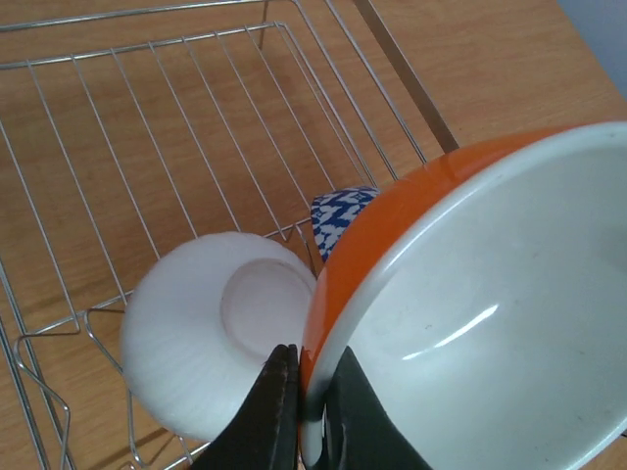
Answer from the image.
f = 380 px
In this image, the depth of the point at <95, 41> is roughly 33 cm.
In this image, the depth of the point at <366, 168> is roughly 37 cm.
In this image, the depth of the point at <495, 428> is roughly 14 cm.
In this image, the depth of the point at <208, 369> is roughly 17 cm.
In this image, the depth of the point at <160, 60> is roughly 34 cm.
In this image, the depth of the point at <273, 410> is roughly 6 cm.
